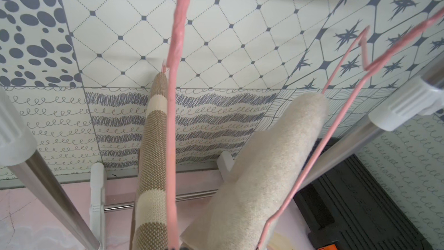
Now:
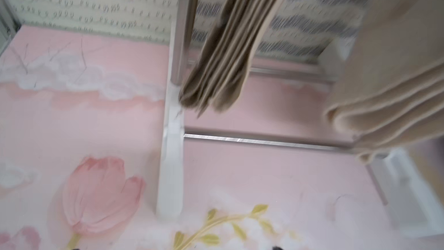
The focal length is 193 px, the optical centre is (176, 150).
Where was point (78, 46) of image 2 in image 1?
[6, 207]
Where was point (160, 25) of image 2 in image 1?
[83, 166]
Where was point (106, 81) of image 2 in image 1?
[35, 242]
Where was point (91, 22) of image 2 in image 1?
hidden
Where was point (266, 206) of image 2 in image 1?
out of view
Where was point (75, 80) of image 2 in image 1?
[4, 249]
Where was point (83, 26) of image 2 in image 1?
[10, 177]
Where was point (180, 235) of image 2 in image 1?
out of view
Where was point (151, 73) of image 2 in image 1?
hidden
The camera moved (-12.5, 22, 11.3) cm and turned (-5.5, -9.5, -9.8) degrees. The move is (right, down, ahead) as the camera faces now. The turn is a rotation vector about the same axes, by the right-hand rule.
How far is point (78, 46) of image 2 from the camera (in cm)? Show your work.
In image 1: (6, 207)
Lens distortion: small, but non-square pixels can throw off triangulation
Depth by eye ≈ 40.8 cm
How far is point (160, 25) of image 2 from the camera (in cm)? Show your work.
In image 1: (83, 166)
Lens distortion: small, but non-square pixels can throw off triangulation
Depth by eye ≈ 44.1 cm
